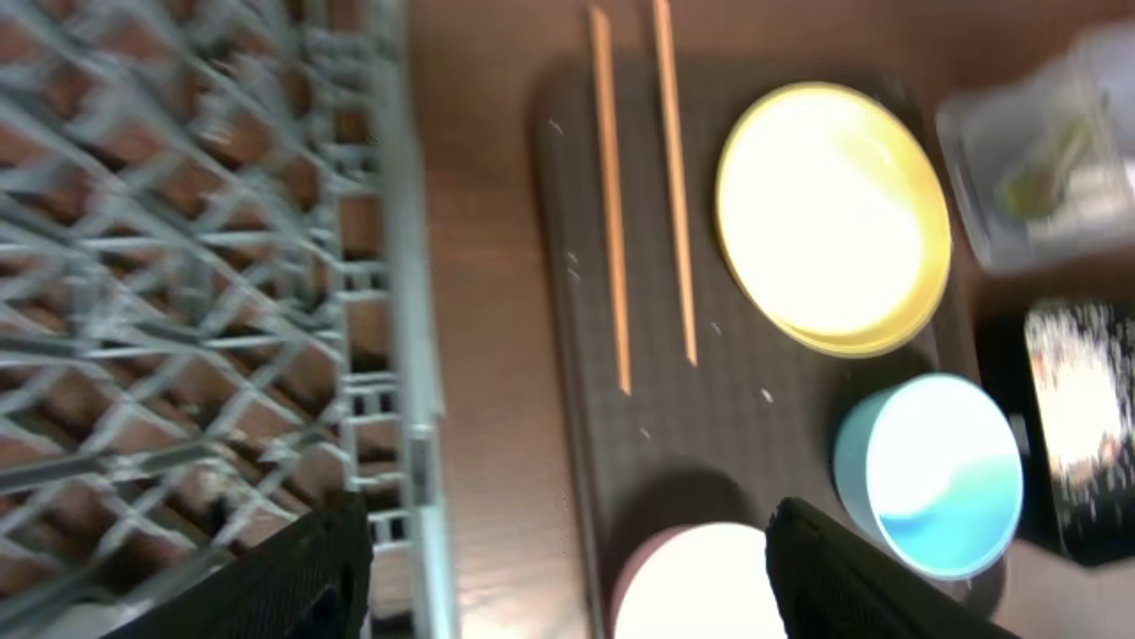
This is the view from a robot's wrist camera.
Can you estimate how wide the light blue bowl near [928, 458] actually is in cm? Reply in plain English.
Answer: Something like 12.2 cm.
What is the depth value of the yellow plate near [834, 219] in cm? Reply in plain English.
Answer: About 40.9 cm.
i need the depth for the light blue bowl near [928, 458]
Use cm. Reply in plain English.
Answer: Close to 40.3 cm.
